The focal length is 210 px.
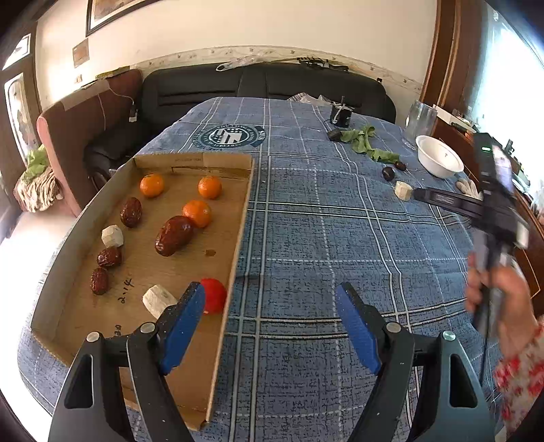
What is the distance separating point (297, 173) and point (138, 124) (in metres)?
1.47

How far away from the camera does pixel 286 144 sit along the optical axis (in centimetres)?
39.0

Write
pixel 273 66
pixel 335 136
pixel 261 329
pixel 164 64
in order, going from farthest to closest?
1. pixel 164 64
2. pixel 273 66
3. pixel 335 136
4. pixel 261 329

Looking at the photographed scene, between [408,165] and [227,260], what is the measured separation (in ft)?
1.46

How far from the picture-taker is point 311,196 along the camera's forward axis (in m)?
0.29

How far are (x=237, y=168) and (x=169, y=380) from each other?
0.873 ft

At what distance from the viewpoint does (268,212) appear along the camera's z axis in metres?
0.26

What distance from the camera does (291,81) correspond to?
42.34 inches

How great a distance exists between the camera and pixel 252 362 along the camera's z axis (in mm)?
143

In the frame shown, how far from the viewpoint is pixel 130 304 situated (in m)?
0.16

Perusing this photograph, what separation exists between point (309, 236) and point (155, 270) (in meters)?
0.17

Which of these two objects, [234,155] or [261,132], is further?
[261,132]

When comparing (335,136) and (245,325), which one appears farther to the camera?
(335,136)

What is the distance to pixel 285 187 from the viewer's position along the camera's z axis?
0.969 ft

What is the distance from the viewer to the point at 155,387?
0.136 feet

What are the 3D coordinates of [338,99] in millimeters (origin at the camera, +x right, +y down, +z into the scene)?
(434, -830, 1109)

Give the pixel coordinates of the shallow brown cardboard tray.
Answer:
(238, 238)

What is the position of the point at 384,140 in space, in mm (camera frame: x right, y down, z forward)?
(308, -239, 473)
